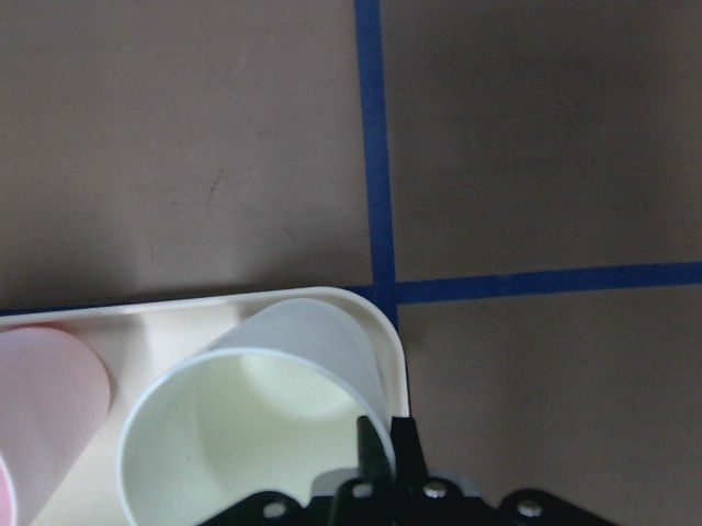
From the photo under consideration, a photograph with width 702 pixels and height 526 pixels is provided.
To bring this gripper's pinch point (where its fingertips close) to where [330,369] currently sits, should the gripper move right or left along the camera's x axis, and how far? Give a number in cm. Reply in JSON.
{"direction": "left", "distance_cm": 1.9}

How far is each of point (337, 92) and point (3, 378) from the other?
0.16m

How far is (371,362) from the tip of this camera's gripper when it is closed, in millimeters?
36

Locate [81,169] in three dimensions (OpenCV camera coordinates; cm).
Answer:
(-11.4, -4.0, 21.4)

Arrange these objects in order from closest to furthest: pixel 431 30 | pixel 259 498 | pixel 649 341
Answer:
pixel 259 498
pixel 431 30
pixel 649 341

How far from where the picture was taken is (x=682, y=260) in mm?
219

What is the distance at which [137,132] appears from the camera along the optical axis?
0.21 m

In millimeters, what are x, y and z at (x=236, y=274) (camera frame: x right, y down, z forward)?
(-51, 4, 221)

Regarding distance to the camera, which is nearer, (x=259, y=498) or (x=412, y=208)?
(x=259, y=498)

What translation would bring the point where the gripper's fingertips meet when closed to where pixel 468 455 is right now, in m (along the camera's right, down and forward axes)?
(0.041, 0.031, 0.075)

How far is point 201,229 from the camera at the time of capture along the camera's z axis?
0.715ft

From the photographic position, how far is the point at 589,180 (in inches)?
8.39

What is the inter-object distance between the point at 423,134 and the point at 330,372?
0.12m

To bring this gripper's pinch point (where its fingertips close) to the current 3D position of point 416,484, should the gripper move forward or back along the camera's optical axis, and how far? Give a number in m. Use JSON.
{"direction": "back", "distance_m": 0.043}

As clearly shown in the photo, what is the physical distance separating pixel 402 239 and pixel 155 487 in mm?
130

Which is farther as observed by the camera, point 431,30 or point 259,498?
point 431,30

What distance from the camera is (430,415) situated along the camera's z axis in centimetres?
23.2

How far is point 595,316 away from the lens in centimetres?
22.3

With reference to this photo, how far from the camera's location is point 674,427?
0.23 m

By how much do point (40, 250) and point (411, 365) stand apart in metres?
0.17

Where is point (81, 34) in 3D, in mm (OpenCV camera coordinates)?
(-109, -93, 204)

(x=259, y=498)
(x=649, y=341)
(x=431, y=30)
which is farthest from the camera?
(x=649, y=341)

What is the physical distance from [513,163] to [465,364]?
0.09m

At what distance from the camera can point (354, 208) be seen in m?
0.22

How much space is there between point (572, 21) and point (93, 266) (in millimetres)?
223

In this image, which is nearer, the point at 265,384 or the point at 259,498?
the point at 259,498

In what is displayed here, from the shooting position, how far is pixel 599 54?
20.4 centimetres
